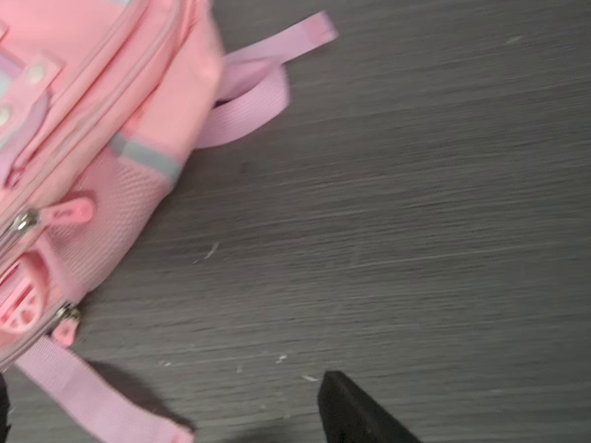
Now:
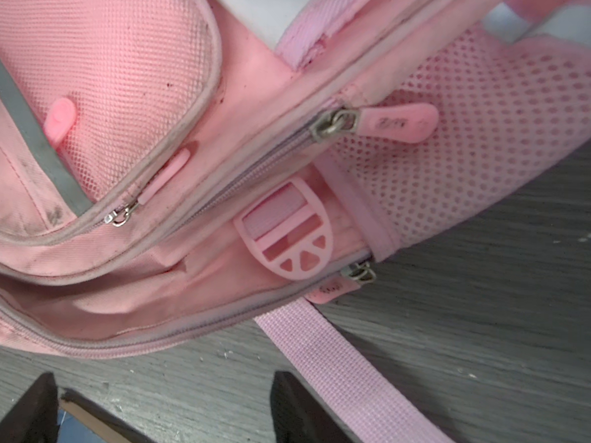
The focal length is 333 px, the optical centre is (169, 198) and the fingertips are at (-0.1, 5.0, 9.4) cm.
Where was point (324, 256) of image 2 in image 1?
[36, 310]
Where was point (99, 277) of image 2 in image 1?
out of view
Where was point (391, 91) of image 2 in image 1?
[63, 193]
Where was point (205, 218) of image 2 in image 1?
out of view
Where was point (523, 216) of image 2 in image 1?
[177, 250]
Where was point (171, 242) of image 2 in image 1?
out of view
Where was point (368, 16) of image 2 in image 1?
[41, 153]
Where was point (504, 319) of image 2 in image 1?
[179, 318]
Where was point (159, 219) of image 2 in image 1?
out of view
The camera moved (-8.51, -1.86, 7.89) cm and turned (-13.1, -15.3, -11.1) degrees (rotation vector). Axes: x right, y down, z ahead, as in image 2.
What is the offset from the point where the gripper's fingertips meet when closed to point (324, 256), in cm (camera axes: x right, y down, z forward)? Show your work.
Same point in image 1: (36, 310)
Lens distortion: small
Without the rotation = (36, 310) rotated by (13.1, 15.3, 11.1) degrees = (124, 209)
Shift in x = 124 - 324 = -200 px
Pixels from centre = 124 - 169 = -45 px
Depth = (focal length * move right - pixels from centre * move ahead) / shift = (333 * (-8.51) - (-45) * 7.89) / (-200) = (-2833.83 - (-355.05)) / (-200) = -2478.78 / (-200) = 12.4 cm
Right of the camera ~ 5.8 cm
Down from the camera ~ 2.0 cm
From the fingertips = (right, down, depth) - fingertips = (5.8, 2.0, 12.4) - (-0.1, 5.0, 9.4) = (5.9, -3.0, 3.0) cm
Between the fingers? no
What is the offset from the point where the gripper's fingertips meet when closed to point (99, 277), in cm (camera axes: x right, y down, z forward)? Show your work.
Same point in image 1: out of view, so can't triangulate
Estimated depth ~ 15.5 cm
Right of the camera ~ -3.3 cm
Down from the camera ~ 3.4 cm
From the fingertips = (right, down, depth) - fingertips = (-3.3, 3.4, 15.5) - (-0.1, 5.0, 9.4) = (-3.2, -1.6, 6.1) cm
Between the fingers? no
